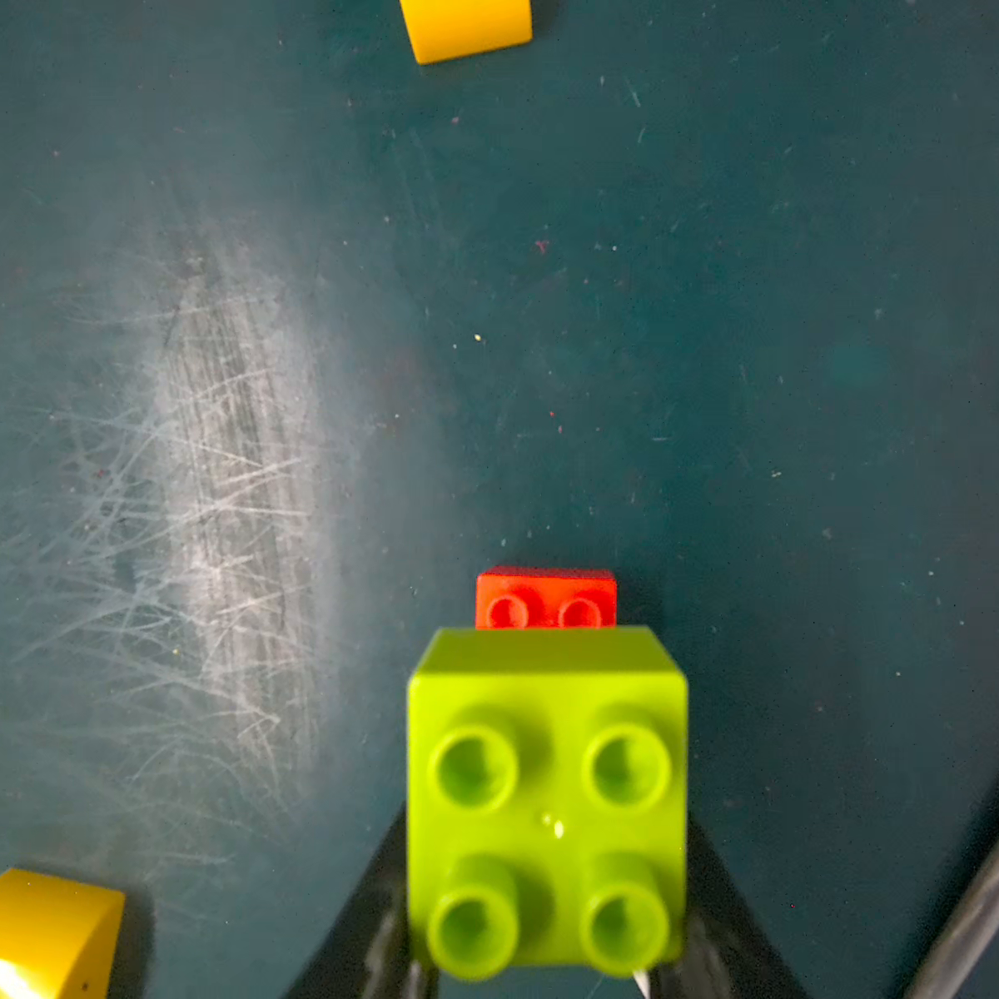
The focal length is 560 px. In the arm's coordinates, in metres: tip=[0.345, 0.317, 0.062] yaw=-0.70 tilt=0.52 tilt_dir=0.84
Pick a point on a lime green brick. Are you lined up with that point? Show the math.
Lime green brick: at (545, 716)
Where the gripper would land: (530, 810)
Error right in the picture ≈ 0.001 m
Error up in the picture ≈ 0.024 m
Picture right, in the arm's axes = (cos(yaw), sin(yaw)) = (cos(-0.70), sin(-0.70)) = (0.765, -0.644)
Picture up, in the arm's axes = (-sin(yaw), cos(yaw)) = (0.644, 0.765)
Move = error right × picture right + error up × picture up = 0.001 × (0.765, -0.644) + 0.024 × (0.644, 0.765) = (0.016, 0.018) m
Goal = tip + move = (0.345, 0.317) + (0.016, 0.018) = (0.361, 0.335) m
Distance to move = √(0.016² + 0.018²) = 0.024 m
Lined up (within 0.02 m)? 0.024 ≥ 0.02, so no
